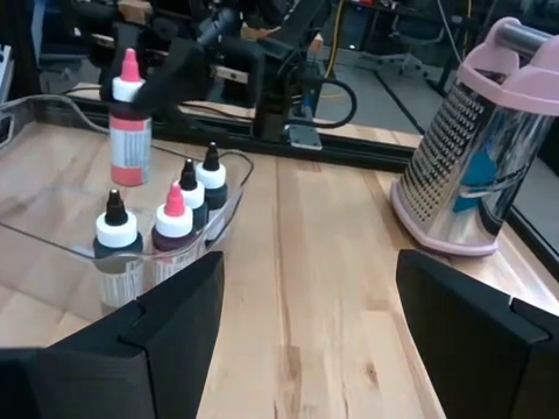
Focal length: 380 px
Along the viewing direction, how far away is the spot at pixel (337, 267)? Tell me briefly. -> 0.416 metres, roughly.
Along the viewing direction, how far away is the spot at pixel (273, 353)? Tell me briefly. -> 0.316 metres, roughly.
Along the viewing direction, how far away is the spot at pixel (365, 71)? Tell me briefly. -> 4.254 metres, roughly.
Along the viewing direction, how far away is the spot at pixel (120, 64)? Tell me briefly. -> 0.334 metres, roughly.
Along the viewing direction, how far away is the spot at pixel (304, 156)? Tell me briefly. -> 0.604 metres, roughly.
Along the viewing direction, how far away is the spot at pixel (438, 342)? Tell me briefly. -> 0.084 metres, roughly.
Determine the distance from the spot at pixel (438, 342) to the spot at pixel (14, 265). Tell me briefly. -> Around 0.332 metres, point to point.
